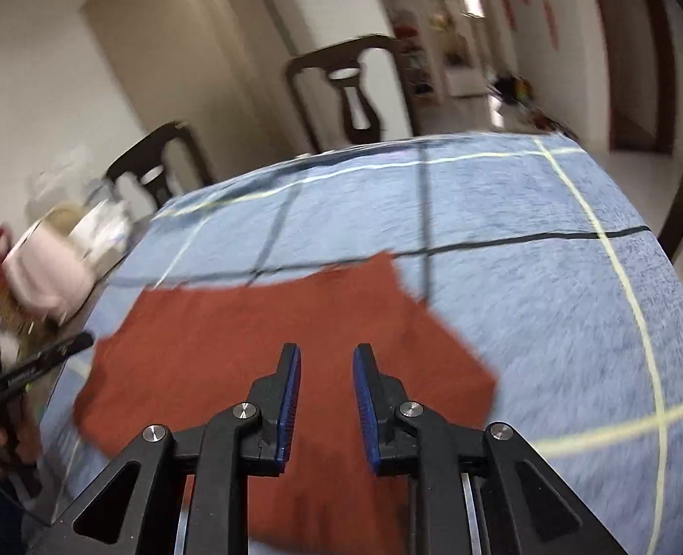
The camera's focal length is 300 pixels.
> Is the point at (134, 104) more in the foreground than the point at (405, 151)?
nope
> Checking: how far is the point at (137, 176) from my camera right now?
727 mm
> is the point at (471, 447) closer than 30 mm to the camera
nope
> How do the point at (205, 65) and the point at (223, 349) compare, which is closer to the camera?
the point at (223, 349)
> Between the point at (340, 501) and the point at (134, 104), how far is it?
1437 mm
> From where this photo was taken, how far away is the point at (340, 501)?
121 mm
